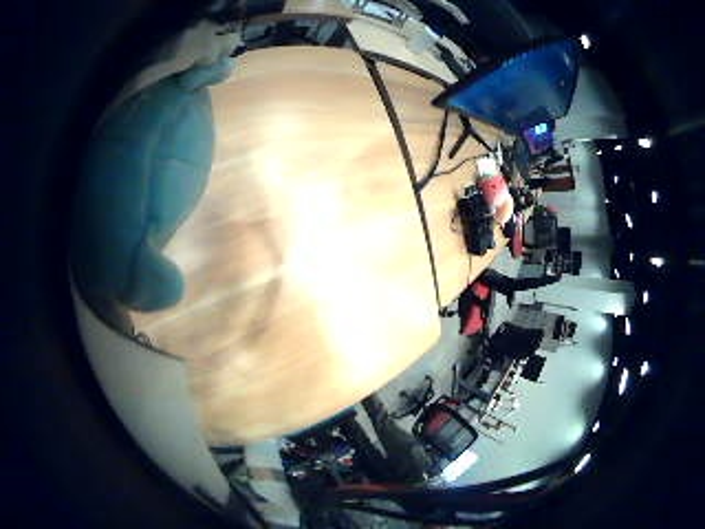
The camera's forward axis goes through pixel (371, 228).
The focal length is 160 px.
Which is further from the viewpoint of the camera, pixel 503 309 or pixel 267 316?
pixel 503 309

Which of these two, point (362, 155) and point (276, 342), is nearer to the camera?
point (276, 342)

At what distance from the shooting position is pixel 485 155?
22.45 inches

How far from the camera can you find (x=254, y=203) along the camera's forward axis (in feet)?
0.610

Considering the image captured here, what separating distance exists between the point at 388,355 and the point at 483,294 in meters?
0.939

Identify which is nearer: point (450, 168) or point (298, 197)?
point (298, 197)

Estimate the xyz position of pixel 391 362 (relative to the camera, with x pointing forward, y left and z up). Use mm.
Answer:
(299, -52, -255)

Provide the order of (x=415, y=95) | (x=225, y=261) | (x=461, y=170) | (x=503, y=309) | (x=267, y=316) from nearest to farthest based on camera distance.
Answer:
(x=225, y=261) → (x=267, y=316) → (x=415, y=95) → (x=461, y=170) → (x=503, y=309)

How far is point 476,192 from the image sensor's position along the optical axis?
460mm

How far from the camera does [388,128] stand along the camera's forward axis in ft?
0.923

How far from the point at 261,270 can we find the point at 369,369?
0.270m

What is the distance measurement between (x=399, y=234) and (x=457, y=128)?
51.5cm

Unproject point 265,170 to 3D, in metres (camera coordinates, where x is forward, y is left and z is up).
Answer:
(0.189, 0.136, 0.096)

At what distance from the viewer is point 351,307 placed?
0.255m

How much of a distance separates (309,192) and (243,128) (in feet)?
0.464

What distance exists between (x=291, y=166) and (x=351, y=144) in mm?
105

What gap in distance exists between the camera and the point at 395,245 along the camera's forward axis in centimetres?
29.3

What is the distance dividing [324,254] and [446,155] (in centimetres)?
46.1

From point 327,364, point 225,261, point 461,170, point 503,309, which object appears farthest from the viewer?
point 503,309

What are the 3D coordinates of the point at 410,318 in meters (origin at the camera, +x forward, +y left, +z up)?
(0.319, -0.092, -0.159)

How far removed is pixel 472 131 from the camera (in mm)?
496

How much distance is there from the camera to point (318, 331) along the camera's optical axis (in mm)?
229

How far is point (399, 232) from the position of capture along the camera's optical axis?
29.7 centimetres
